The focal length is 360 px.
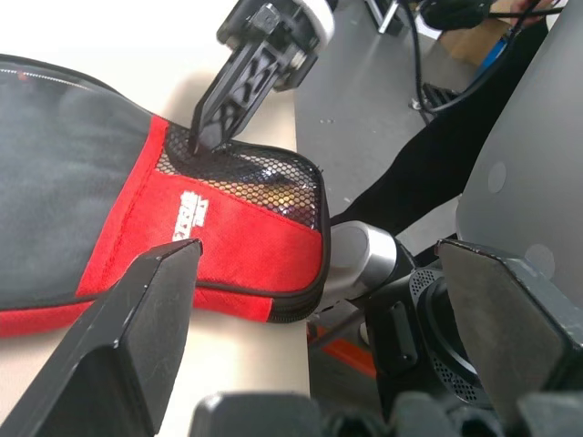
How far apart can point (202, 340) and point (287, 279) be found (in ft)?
0.19

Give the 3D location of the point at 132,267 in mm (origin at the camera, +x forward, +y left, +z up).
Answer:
(76, 34, -10)

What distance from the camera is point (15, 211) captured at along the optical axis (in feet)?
0.58

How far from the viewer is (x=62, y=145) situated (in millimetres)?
205

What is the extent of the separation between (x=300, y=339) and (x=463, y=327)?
0.391ft

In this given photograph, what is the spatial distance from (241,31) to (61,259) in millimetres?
168

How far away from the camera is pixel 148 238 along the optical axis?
191mm

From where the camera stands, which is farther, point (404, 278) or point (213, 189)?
point (404, 278)

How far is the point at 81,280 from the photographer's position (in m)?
0.17

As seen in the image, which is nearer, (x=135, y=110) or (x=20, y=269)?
(x=20, y=269)

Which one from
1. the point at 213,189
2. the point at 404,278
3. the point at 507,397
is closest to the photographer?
the point at 507,397

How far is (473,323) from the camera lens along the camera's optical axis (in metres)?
0.09

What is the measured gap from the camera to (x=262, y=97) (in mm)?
244

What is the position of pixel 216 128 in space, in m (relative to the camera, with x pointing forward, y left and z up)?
(0.233, 0.048, 0.059)

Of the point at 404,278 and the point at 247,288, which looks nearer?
the point at 247,288

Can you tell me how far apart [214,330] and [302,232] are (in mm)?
79

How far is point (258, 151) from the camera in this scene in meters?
0.26

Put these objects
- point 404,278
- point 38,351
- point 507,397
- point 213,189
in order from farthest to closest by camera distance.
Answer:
1. point 404,278
2. point 213,189
3. point 38,351
4. point 507,397

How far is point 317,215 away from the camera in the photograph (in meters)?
0.24

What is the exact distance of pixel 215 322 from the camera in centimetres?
18.7

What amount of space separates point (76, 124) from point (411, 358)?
31.7cm

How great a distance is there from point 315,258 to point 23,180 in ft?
0.55

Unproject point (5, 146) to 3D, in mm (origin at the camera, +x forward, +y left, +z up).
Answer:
(195, 157, 40)
